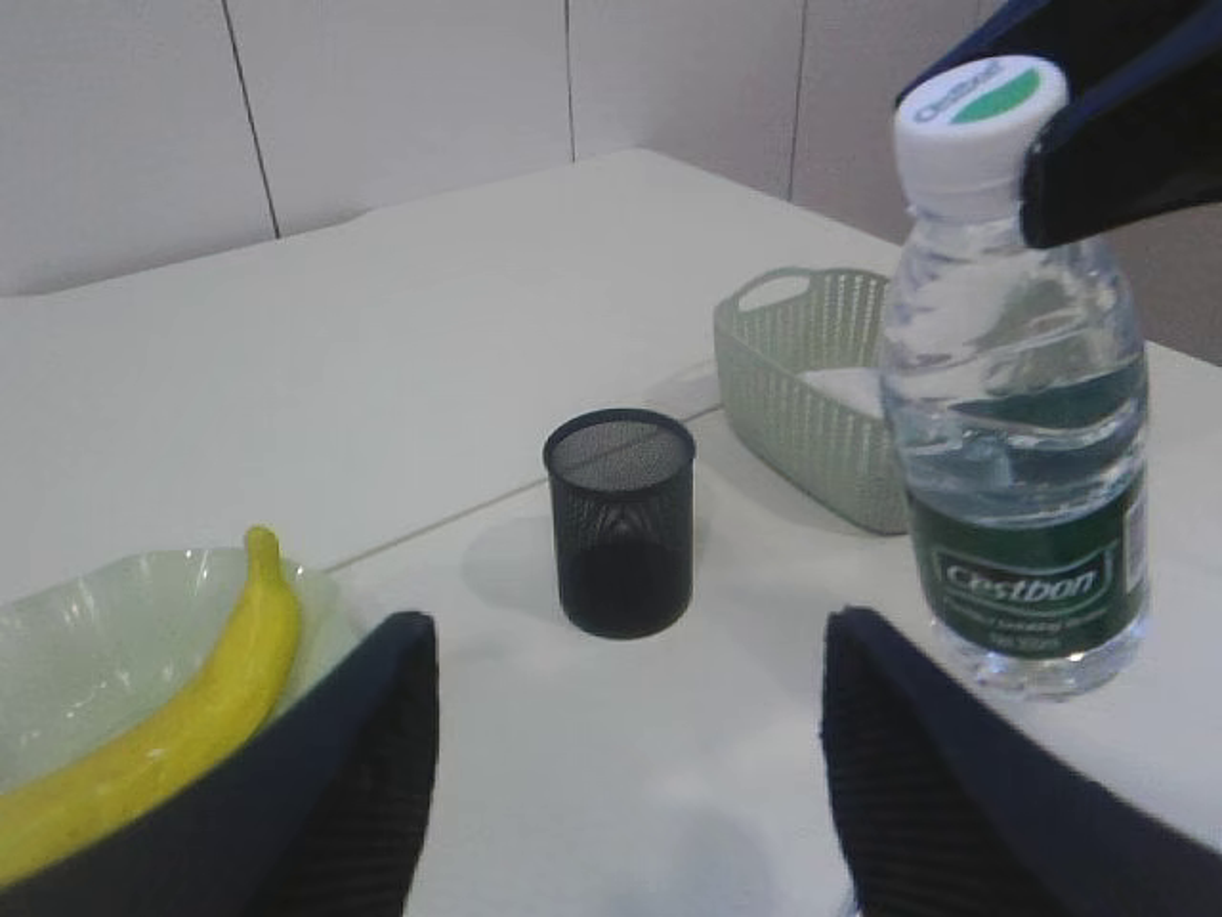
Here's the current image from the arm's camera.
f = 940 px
Edge to edge, the pen holder spans 7.7 centimetres.
In real life, the pen holder is about 13.0 centimetres long.
A string stretched from the pen holder at [619, 520] to the banana at [182, 717] would measure 22.8 centimetres.
